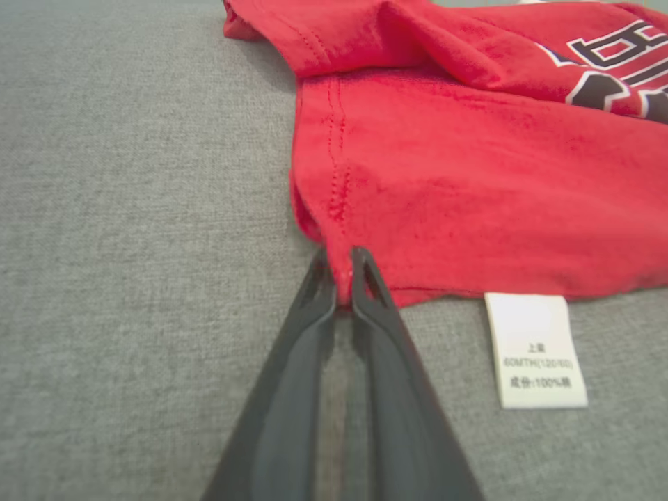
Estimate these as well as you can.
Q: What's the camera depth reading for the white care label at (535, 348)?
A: 3.9 inches.
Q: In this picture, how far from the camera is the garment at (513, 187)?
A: 4.9 inches.
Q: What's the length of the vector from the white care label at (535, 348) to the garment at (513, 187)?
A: 2.3 inches.
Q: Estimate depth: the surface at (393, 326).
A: 3.0 inches.
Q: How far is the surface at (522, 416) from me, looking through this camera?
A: 3.5 inches.
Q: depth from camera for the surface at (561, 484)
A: 3.2 inches.
